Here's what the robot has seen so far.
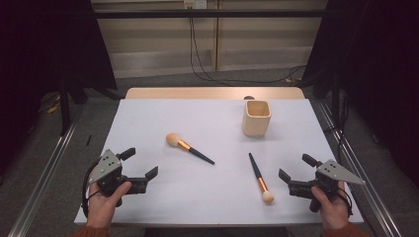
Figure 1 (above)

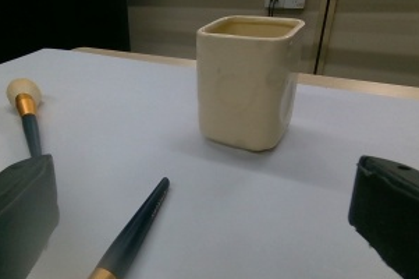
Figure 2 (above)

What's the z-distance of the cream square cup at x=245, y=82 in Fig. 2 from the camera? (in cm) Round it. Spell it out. Twenty-five centimetres.
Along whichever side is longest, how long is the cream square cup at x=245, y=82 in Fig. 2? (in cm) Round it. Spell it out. Thirteen centimetres.
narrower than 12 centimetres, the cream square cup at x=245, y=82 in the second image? Yes.
